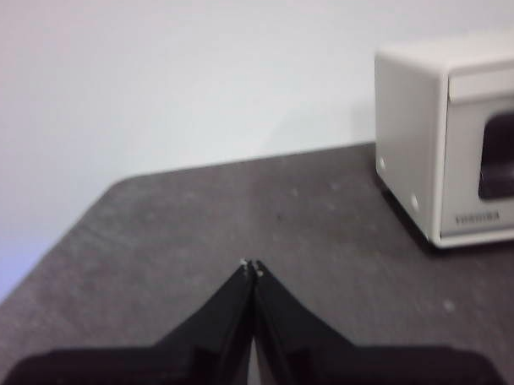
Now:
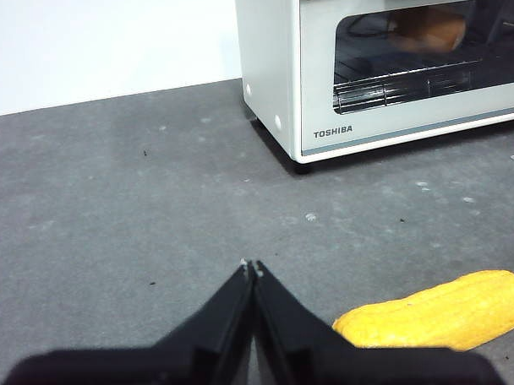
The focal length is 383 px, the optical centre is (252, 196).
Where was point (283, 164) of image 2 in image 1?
[417, 241]
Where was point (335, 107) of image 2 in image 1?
[480, 195]
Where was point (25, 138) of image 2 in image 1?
[180, 195]
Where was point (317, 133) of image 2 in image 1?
[459, 219]
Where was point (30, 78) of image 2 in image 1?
[187, 142]
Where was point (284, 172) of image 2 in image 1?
[418, 251]
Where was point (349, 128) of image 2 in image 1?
[496, 215]
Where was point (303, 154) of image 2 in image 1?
[442, 237]
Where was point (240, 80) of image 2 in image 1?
[371, 149]
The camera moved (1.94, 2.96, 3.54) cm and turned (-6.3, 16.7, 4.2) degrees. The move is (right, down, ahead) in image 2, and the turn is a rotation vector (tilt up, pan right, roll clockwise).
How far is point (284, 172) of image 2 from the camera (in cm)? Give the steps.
Match in image 1: (418, 251)
Lens distortion: small
Corrected for the turn = (418, 251) rotated by (6.3, -16.7, -4.2) degrees = (298, 198)
Shift in y = 198 - 172 = 26 px
Pixels from centre = 198 - 196 = 2 px
Depth = (focal length * move down - pixels from centre * move ahead) / shift = (383 * 2.96 - 2 * 3.54) / 26 = (1133.68 - 7.08) / 26 = 1126.6 / 26 = 43.3 cm
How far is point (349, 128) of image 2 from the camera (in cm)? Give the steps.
Match in image 1: (496, 215)
Lens distortion: small
Corrected for the turn = (496, 215) rotated by (6.3, -16.7, -4.2) degrees = (360, 161)
Shift in y = 161 - 128 = 33 px
Pixels from centre = 161 - 196 = -35 px
Depth = (focal length * move down - pixels from centre * move ahead) / shift = (383 * 2.96 - (-35) * 3.54) / 33 = (1133.68 - (-123.9)) / 33 = 1257.58 / 33 = 38.1 cm
